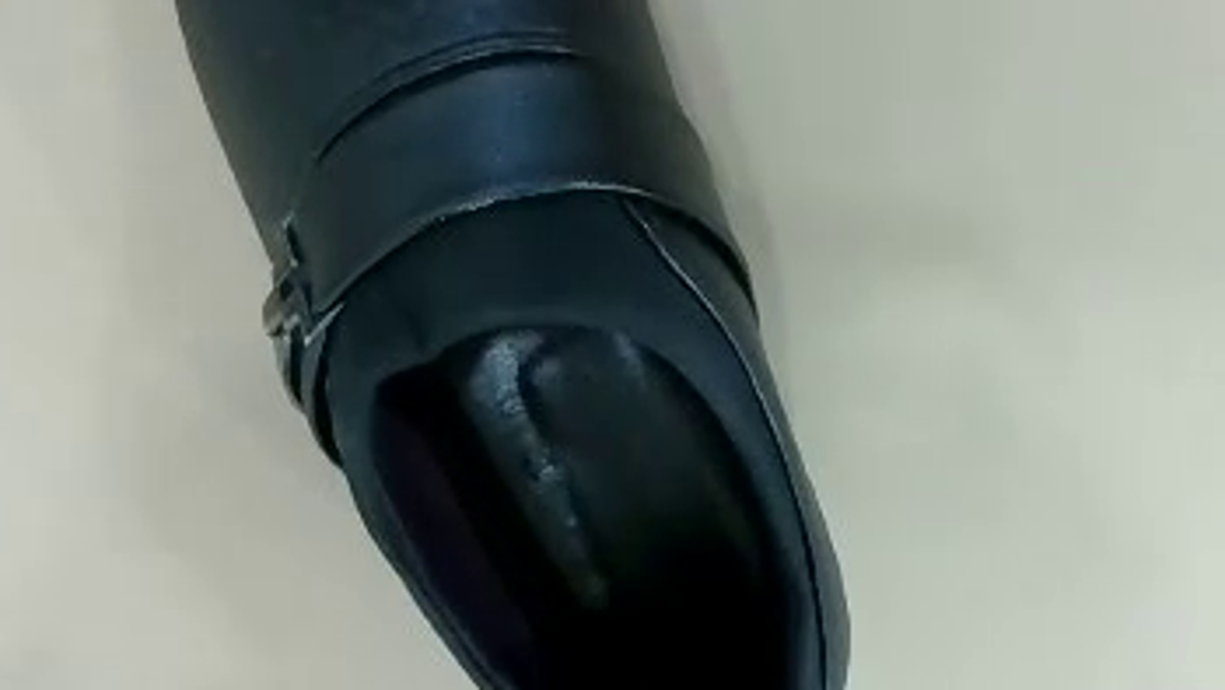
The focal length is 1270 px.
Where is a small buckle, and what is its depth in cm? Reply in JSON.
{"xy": [285, 330], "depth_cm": 19.2}
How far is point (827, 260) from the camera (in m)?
0.274
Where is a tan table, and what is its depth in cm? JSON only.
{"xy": [1142, 120], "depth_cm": 26.8}
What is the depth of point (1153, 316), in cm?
28.2
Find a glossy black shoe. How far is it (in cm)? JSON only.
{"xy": [484, 190], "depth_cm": 17.1}
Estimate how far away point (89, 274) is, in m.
0.266
